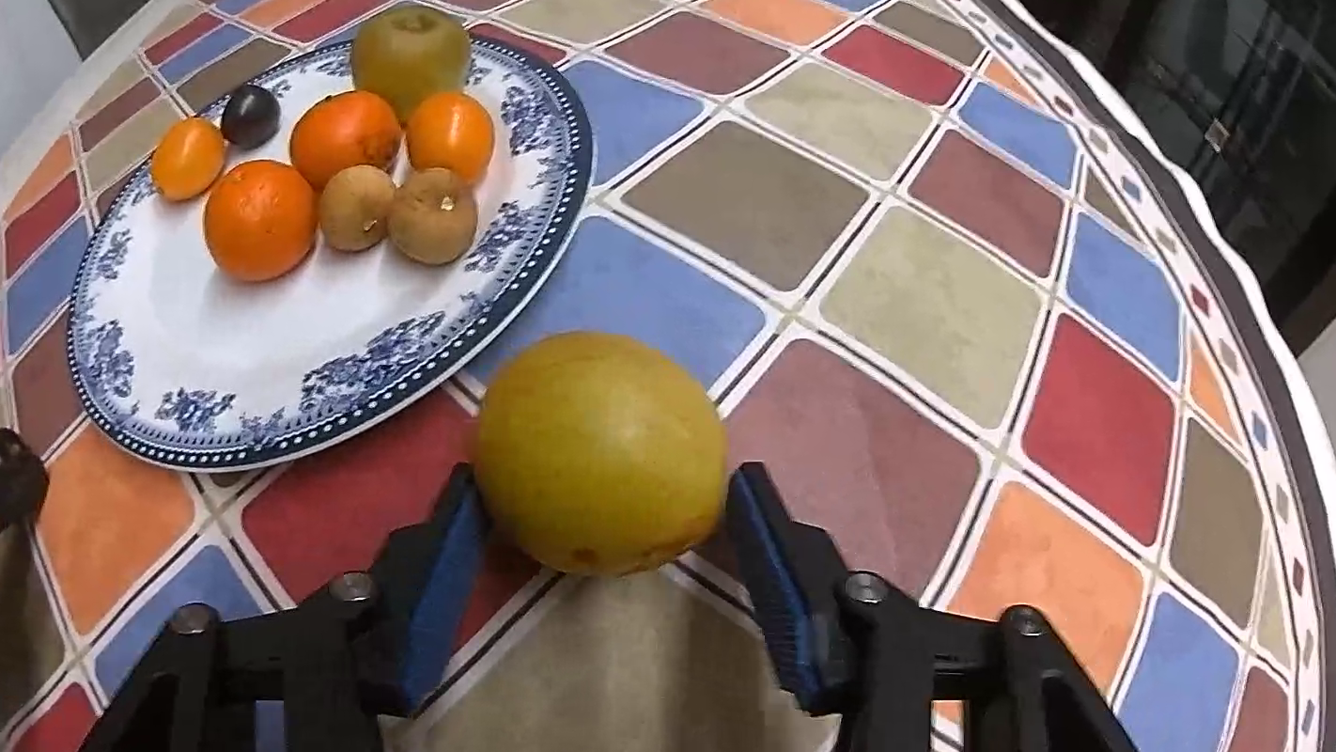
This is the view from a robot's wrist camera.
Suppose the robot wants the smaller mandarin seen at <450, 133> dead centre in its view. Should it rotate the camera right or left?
left
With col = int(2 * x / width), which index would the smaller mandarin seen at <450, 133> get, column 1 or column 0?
column 0
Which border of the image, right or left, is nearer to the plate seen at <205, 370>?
left
